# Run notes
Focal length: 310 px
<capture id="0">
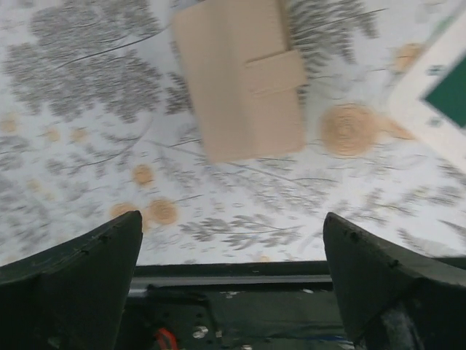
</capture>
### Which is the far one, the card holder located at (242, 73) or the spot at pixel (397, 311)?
The card holder located at (242, 73).

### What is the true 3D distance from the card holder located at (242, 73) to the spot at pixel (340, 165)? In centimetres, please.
Approximately 9.9 cm.

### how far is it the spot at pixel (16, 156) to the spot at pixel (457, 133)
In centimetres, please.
Approximately 37.6 cm.

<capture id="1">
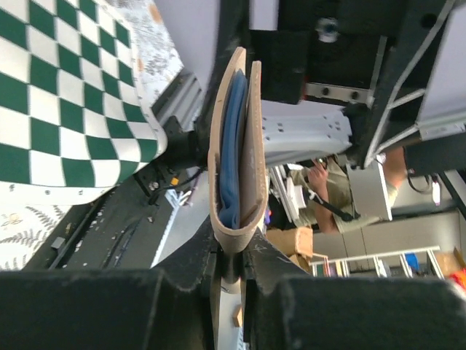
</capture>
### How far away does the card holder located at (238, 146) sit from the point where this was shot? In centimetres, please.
Approximately 10.8 cm.

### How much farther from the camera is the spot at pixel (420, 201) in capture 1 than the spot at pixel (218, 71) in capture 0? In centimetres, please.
469.8 cm.

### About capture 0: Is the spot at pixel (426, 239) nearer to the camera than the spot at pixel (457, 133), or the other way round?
The spot at pixel (457, 133).

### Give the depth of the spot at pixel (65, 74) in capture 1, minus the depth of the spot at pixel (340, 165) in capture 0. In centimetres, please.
15.2 cm.

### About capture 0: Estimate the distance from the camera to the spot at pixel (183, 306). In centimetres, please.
Approximately 33.4 cm.

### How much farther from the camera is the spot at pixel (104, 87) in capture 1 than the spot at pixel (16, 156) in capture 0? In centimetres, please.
14.2 cm.

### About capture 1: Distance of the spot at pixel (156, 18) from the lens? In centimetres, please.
Approximately 65.8 cm.

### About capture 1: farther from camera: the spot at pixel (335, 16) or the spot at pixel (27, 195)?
The spot at pixel (27, 195).

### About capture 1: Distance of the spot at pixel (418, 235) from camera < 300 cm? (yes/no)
No.

